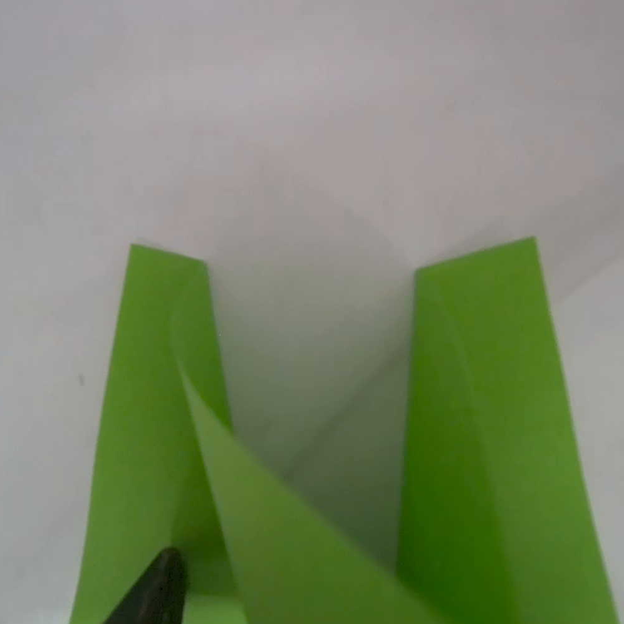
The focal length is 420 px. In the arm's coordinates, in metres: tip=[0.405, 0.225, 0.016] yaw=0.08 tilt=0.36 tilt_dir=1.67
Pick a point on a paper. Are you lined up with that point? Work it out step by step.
Paper: pixel (524, 597)
Where the gripper would land: (295, 562)
Offset right in the picture ≈ 0.053 m
Offset up in the picture ≈ -0.006 m
Picture right, in the arm's axes = (cos(yaw), sin(yaw)) = (cos(0.08), sin(0.08)) = (0.997, 0.080)
Picture up, in the arm's axes = (-sin(yaw), cos(yaw)) = (-0.080, 0.997)
Move = offset right × picture right + offset up × picture up = 0.053 × (0.997, 0.080) + (-0.006) × (-0.080, 0.997) = (0.053, -0.002) m
Target = tip + move = (0.405, 0.225) + (0.053, -0.002) = (0.458, 0.223) m
Length of the move = √(0.053² + (-0.002)²) = 0.053 m
Lined up (within 0.02 m)? 0.053 ≥ 0.02, so no
